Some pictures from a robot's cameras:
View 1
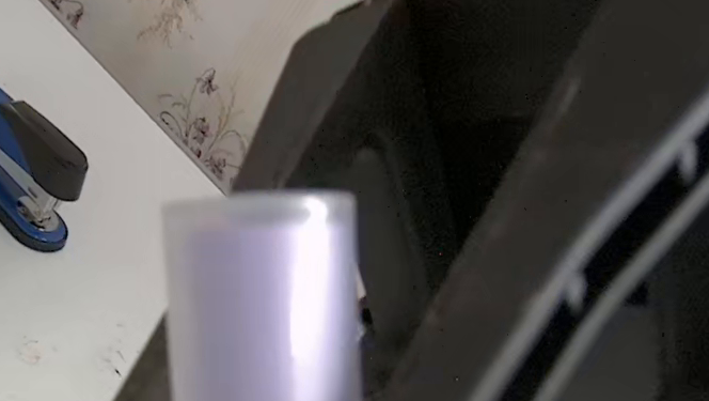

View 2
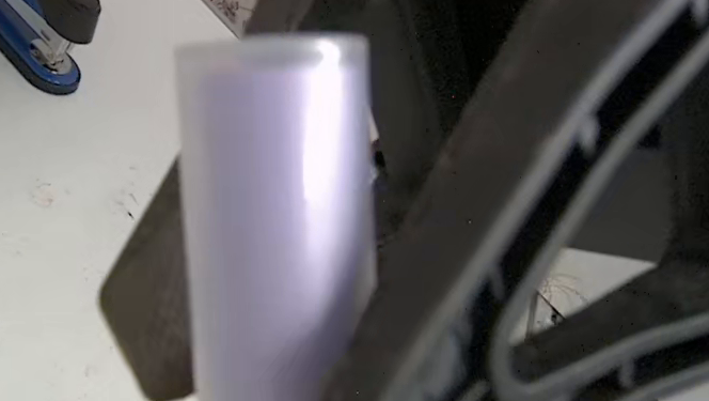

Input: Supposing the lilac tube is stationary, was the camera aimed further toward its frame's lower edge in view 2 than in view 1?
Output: yes
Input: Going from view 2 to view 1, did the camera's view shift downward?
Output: no
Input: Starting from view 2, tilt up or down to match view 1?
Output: up
